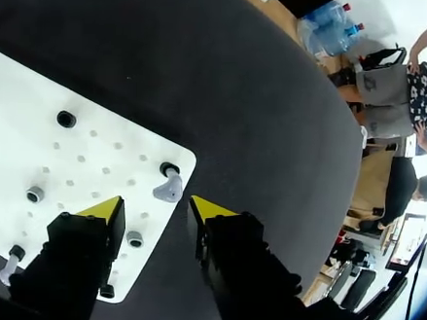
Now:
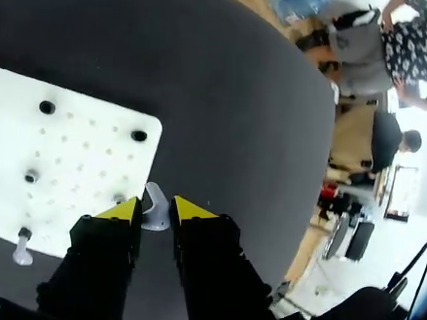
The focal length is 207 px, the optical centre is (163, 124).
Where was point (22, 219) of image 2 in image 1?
[18, 236]
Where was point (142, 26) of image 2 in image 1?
[187, 44]
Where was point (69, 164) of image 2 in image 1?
[82, 189]
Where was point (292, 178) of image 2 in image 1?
[313, 225]
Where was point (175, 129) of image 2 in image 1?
[209, 167]
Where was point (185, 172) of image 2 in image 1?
hidden
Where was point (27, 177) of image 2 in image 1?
[30, 195]
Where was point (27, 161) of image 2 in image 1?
[33, 176]
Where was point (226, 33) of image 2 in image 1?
[272, 65]
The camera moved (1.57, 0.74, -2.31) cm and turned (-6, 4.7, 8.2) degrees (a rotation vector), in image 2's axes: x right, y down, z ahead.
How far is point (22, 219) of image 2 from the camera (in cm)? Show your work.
Same point in image 1: (18, 236)
Lens distortion: too large to triangulate
Estimated depth: about 14.1 cm
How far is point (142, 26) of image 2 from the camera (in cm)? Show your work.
Same point in image 1: (187, 44)
Lens distortion: too large to triangulate
Estimated depth: about 18.1 cm
